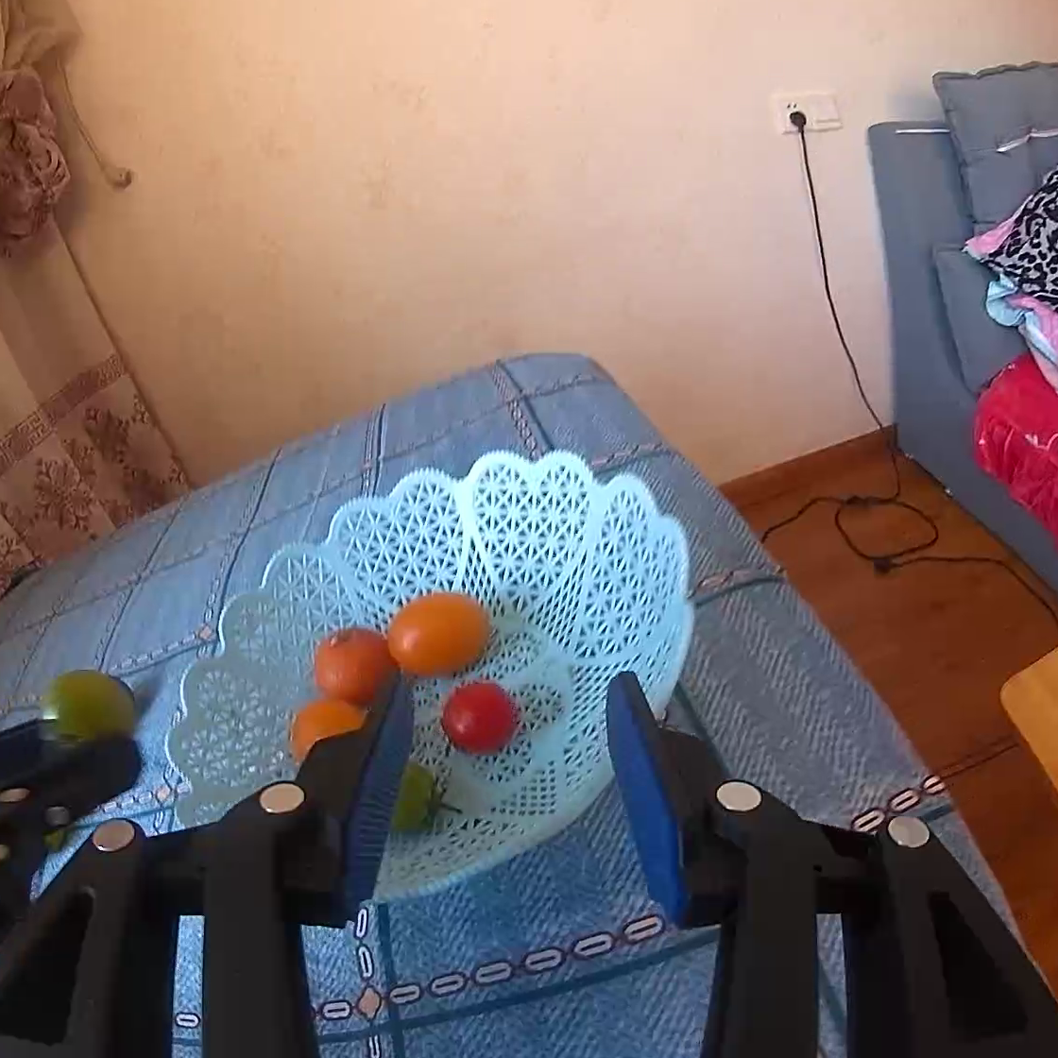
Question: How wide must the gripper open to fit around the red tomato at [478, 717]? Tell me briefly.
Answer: The red tomato at [478, 717]: about 0.029 m.

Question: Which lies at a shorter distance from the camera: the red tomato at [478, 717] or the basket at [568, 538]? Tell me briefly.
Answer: The red tomato is closer.

